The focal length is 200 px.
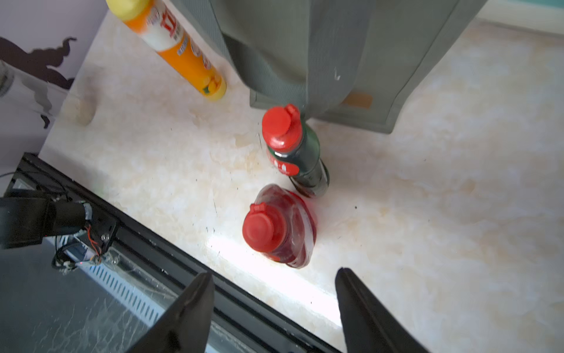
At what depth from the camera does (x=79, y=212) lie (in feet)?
1.315

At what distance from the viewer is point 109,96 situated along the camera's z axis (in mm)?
496

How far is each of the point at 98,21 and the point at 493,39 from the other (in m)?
0.948

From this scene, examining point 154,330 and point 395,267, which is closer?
point 154,330

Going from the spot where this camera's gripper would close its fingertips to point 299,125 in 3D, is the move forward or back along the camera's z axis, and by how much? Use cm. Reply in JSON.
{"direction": "forward", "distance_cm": 5.0}

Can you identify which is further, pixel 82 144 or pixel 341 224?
pixel 82 144

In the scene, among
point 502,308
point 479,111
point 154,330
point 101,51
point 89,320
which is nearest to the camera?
point 154,330

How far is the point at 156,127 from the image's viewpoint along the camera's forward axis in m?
0.438

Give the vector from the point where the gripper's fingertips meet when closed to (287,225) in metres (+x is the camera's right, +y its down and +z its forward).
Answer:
(0.009, -0.012, 0.051)

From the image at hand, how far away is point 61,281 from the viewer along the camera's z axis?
42.4 centimetres

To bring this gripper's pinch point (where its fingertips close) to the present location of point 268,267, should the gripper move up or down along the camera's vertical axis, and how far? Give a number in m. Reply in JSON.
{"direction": "down", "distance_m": 0.098}

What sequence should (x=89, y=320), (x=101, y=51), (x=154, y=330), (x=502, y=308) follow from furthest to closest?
(x=101, y=51)
(x=89, y=320)
(x=502, y=308)
(x=154, y=330)

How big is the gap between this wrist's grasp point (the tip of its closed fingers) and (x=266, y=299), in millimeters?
263

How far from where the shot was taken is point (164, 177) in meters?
0.409

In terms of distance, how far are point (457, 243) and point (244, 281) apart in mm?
316

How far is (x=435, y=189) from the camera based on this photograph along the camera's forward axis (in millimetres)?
285

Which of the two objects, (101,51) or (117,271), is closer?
(117,271)

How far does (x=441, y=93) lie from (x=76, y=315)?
0.768 metres

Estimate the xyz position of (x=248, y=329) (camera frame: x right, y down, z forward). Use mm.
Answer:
(-42, 236, 314)

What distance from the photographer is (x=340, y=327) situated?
28.4cm

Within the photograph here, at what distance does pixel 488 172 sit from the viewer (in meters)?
0.272

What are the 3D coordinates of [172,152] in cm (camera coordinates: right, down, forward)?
(-21.5, -3.3, 41.5)

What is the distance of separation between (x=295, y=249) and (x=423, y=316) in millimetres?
239

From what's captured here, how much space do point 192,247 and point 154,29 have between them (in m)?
0.320

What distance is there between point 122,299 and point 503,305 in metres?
0.595

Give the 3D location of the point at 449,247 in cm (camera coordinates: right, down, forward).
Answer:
(23.8, 9.9, 26.9)

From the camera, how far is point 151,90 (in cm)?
46.1
